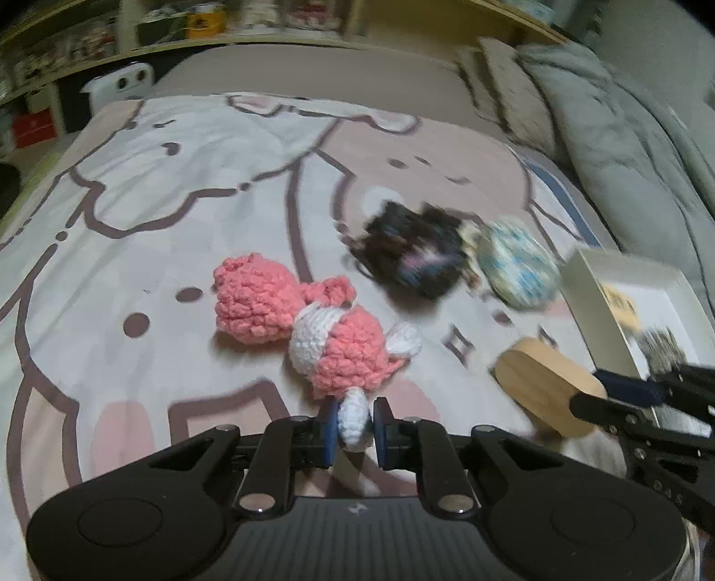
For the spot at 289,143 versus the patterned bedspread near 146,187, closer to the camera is the patterned bedspread near 146,187.
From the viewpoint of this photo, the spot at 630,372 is 21.7 centimeters away.
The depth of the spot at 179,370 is 18.1 centimeters.
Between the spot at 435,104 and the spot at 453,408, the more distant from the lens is the spot at 435,104.
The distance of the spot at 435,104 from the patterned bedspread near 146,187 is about 60.9 centimeters.
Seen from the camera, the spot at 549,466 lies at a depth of 6.8 centimeters.
